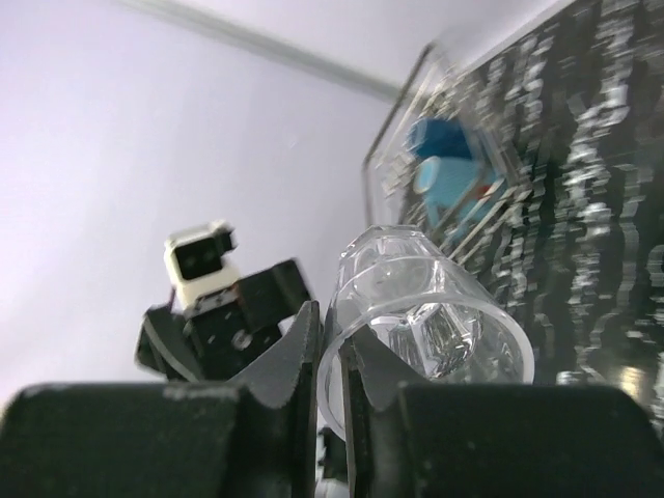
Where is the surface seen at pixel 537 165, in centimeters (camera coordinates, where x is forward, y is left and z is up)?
(55.8, -27.9, 12.2)

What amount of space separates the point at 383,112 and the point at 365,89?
7.0 centimetres

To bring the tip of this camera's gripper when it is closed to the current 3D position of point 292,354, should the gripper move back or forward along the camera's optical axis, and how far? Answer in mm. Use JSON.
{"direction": "back", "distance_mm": 58}

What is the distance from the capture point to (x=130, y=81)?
0.852 meters

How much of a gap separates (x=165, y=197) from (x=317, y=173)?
34.7cm

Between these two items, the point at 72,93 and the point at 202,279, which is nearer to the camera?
the point at 202,279

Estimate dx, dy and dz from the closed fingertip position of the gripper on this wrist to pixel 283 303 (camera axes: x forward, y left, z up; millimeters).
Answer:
(214, 45, -25)

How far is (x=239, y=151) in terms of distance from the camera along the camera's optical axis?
0.917m

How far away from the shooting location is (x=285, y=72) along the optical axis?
0.943 meters

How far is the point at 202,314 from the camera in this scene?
1.160 ft

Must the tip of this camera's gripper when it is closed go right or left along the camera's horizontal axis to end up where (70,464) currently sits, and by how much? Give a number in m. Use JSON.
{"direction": "left", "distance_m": 0.018}

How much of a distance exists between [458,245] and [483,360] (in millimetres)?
539

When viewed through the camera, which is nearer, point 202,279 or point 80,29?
point 202,279

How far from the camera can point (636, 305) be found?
1.259ft

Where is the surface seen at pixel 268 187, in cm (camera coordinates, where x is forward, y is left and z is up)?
(93.8, 15.7, 15.3)

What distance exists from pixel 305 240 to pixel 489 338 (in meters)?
0.845

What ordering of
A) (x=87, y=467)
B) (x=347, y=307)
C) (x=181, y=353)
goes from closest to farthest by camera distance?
(x=87, y=467) < (x=347, y=307) < (x=181, y=353)

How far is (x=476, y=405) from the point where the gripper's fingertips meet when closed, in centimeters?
11.7

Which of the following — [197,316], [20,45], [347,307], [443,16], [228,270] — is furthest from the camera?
[20,45]

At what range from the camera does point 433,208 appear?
1.954ft

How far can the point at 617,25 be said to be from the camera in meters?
0.487

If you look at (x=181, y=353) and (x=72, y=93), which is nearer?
(x=181, y=353)

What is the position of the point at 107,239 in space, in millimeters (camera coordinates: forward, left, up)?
(845, 479, 30)

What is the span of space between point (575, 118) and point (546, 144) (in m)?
0.049

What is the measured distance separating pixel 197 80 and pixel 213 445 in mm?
990

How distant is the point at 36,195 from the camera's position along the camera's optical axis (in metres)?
0.807

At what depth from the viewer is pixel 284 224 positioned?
0.951 m
